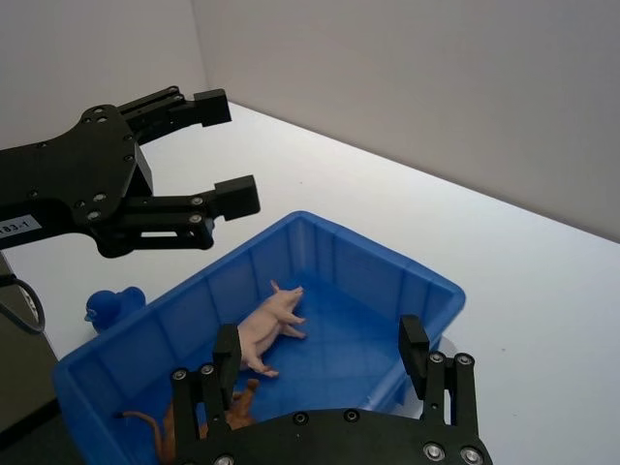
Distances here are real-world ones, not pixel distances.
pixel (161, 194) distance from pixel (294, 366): 0.359 m.
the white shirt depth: Not in frame.
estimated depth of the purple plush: Not in the image.
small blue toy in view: YES.
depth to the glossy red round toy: Not found.
